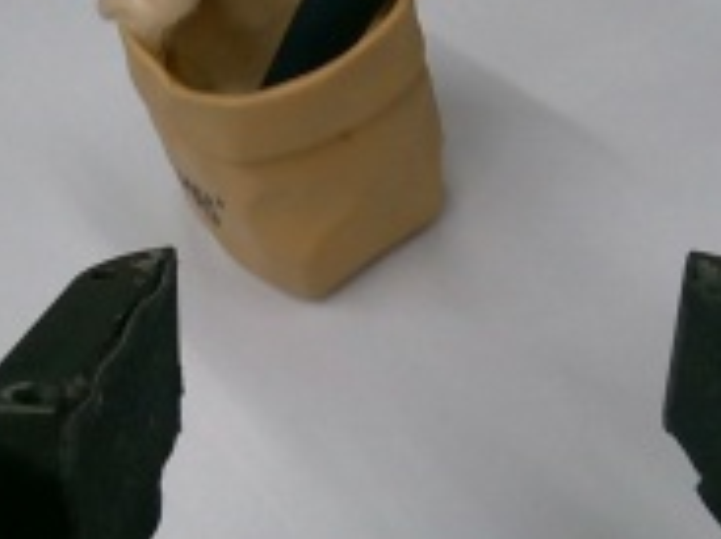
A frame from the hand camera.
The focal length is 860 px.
Operator: does the tan bag-shaped pot near (305, 143) sit further than 40 cm away from the lens
Robot: no
Operator: How far is the spot at (376, 462) from where the picture was taken? [centimeters] A rough figure will do. Digits only.
Robot: 21
Operator: Please report the distance between the lens and the spot at (340, 29). [centimeters] A rough figure will do. Digits only.
Robot: 20
Operator: Does the camera see the spot at (541, 474) at a greater distance than the spot at (612, 25)?
Robot: no
Operator: Estimate the distance between the camera and the spot at (407, 513). [centimeters] A rough figure will do. Digits only.
Robot: 20
